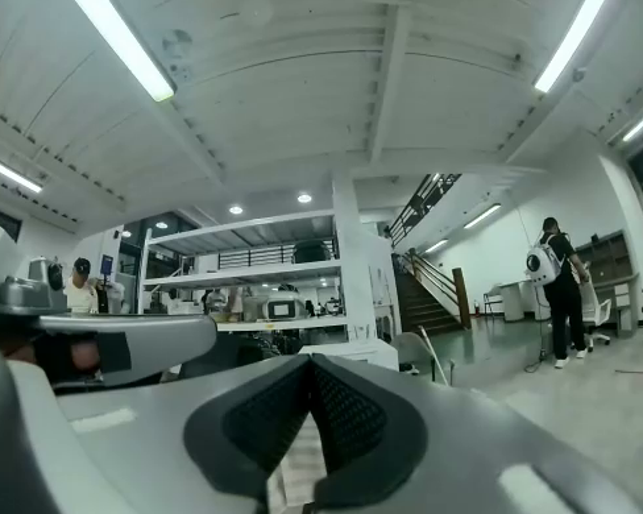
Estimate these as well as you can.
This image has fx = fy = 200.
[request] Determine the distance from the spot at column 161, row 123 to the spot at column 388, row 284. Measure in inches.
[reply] about 160.7 in
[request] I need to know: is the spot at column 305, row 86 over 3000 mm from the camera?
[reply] nope
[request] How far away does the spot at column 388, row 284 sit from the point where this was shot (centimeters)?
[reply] about 377.9 cm
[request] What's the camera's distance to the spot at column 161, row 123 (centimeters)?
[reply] about 125.2 cm
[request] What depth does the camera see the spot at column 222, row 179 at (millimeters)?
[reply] about 2248 mm
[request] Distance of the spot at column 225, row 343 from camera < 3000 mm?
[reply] yep
